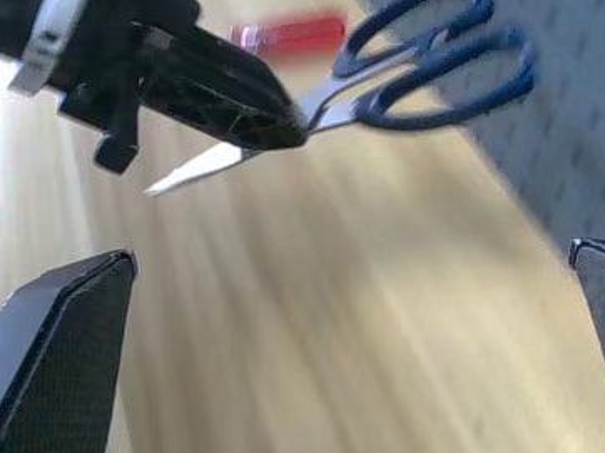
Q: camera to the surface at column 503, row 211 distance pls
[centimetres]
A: ~36.4cm
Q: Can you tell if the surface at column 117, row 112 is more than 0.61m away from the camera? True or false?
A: False
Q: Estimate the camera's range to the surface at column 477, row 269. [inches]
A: ~13.6in
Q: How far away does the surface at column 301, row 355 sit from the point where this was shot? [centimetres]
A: ~31.8cm
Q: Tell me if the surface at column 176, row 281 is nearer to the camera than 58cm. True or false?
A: True
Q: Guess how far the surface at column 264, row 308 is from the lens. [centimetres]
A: ~33.5cm
